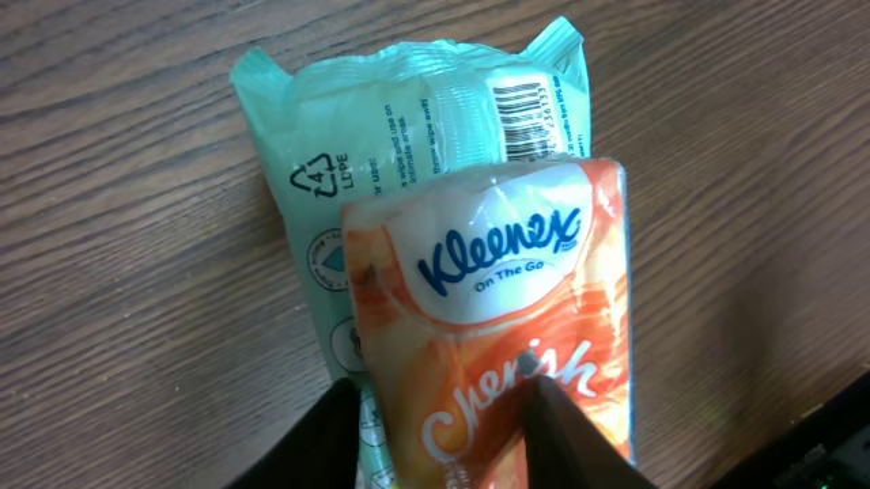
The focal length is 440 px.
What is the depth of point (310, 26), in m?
0.18
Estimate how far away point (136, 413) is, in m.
0.18
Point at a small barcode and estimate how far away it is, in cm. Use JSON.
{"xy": [521, 99], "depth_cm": 10.1}
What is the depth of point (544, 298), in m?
0.08
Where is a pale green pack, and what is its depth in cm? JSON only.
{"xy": [397, 116], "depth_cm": 8.9}
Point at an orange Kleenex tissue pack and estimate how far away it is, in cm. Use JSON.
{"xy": [487, 251], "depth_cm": 7.4}
